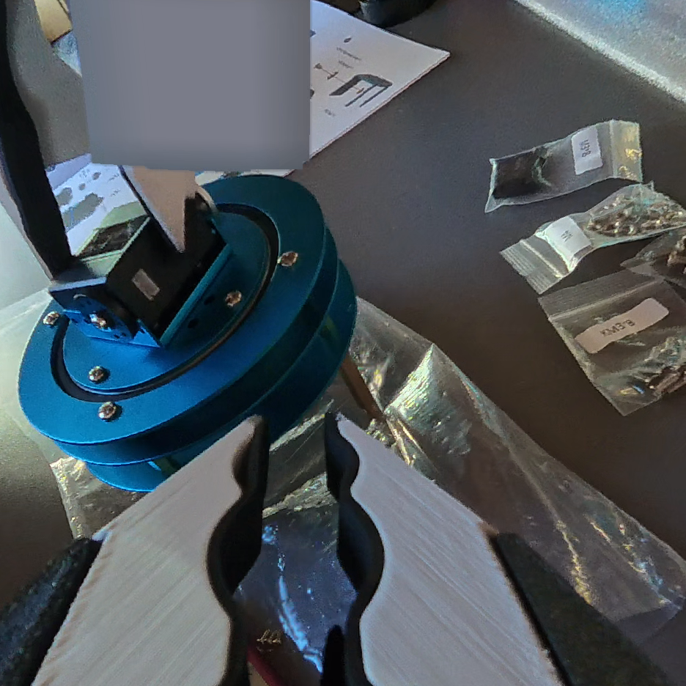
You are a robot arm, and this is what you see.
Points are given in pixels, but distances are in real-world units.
From the spot at (510, 170) to the spot at (133, 300) it is 19.8 centimeters.
Checking the spot at (549, 71) against the spot at (133, 300), the farther from the camera turns out to be the spot at (549, 71).
The distance from the camera to the spot at (288, 343) exceeds that to the spot at (642, 663) by 10.1 centimeters.
Depth-wise, of the spot at (618, 91) and the spot at (529, 338), the nearer is the spot at (529, 338).
